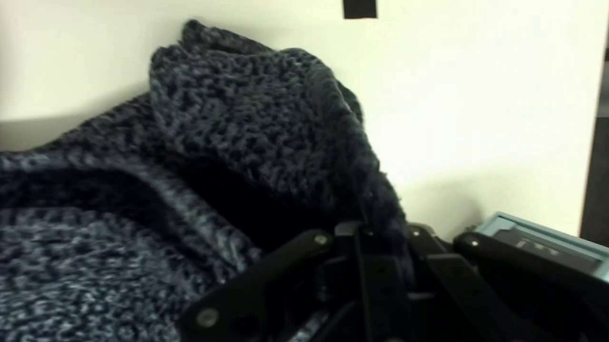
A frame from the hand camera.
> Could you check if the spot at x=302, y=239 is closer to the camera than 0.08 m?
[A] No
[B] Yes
A
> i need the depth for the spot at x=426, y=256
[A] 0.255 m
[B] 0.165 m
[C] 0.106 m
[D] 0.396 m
C
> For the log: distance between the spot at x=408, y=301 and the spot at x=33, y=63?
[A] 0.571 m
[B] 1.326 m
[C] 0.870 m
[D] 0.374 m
D
